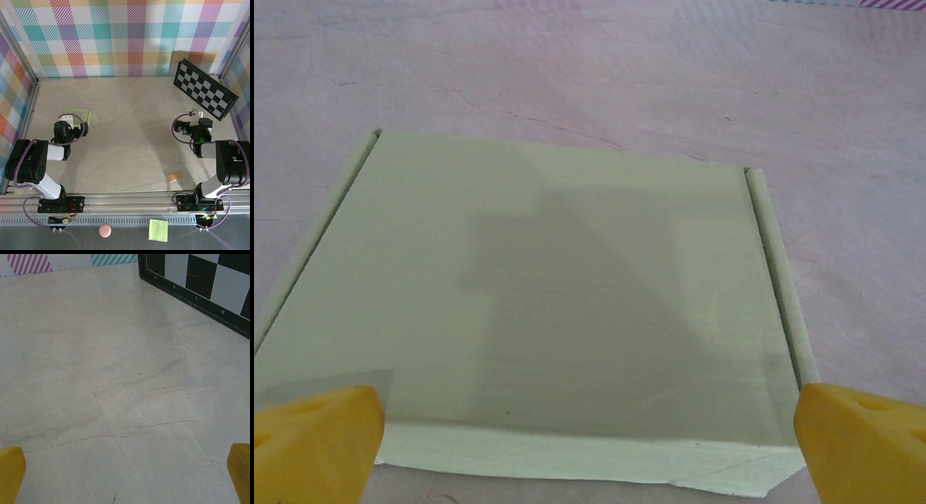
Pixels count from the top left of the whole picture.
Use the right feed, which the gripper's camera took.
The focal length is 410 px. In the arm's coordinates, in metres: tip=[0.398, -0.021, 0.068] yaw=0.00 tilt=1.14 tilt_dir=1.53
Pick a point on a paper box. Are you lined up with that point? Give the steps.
Paper box: at (537, 303)
Spot straight below the gripper: (584, 420)
Offset right in the image ≈ -0.013 m
Offset up in the image ≈ 0.032 m
Image right, in the arm's axes = (cos(yaw), sin(yaw)) = (cos(0.00), sin(0.00)) = (1.000, 0.000)
Image up, in the arm's axes = (-sin(yaw), cos(yaw)) = (0.000, 1.000)
Move = offset right × image right + offset up × image up = -0.013 × (1.000, 0.000) + 0.032 × (0.000, 1.000) = (-0.013, 0.032) m
Goal = tip + move = (0.398, -0.021) + (-0.013, 0.032) = (0.385, 0.011) m
Length of the move = √((-0.013)² + 0.032²) = 0.035 m
Lined up (within 0.02 m)? 0.035 ≥ 0.02, so no
